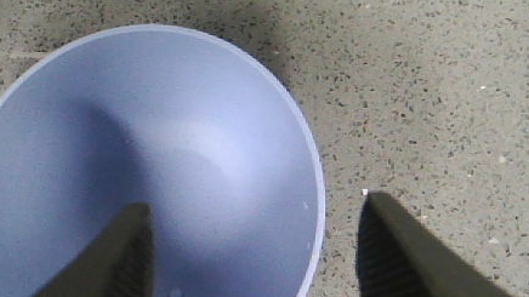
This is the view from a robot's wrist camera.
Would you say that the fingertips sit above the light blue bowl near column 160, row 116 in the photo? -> No.
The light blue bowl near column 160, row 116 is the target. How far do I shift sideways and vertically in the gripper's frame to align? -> Move the gripper 4.7 centimetres to the left and 5.0 centimetres down.
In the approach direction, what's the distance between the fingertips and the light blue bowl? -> 17.4 centimetres or so.
